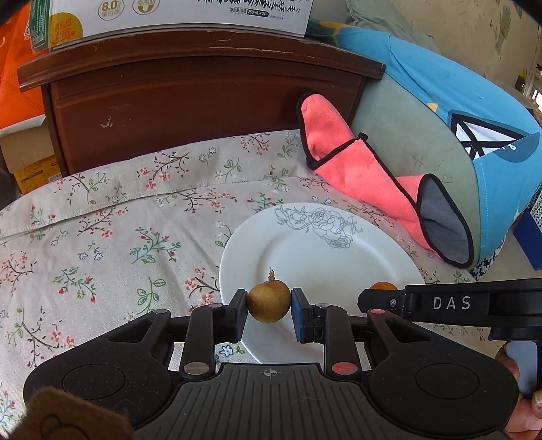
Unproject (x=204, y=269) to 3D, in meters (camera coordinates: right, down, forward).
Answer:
(-0.056, 0.030, 0.206)

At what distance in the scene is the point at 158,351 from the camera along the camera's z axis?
7.0cm

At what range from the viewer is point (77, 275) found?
17.4 cm

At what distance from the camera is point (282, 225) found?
9.86 inches

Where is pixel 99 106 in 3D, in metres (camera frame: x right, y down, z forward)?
(-0.182, -0.134, 0.196)

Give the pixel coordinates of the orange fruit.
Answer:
(382, 286)

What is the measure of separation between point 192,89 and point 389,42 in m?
0.326

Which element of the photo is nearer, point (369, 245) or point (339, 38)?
point (369, 245)

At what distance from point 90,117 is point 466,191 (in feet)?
1.541

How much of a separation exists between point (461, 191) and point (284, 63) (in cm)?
28.9

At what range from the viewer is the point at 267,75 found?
269mm

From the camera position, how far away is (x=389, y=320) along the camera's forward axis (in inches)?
3.42

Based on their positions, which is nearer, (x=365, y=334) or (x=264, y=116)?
(x=365, y=334)

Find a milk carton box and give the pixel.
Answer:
(176, 17)

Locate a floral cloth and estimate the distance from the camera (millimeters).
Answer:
(101, 244), 203 millimeters

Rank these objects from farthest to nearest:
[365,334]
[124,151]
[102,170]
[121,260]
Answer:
[124,151], [102,170], [121,260], [365,334]

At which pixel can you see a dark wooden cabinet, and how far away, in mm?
(190, 101), 249 mm

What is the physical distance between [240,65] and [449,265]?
0.361 metres

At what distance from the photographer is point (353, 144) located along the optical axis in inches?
12.98

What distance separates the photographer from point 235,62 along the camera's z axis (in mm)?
236

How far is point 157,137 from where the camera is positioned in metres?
0.261

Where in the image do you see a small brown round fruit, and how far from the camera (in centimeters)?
(269, 302), 13.8 centimeters

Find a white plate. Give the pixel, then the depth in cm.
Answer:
[325,250], 24.8 cm
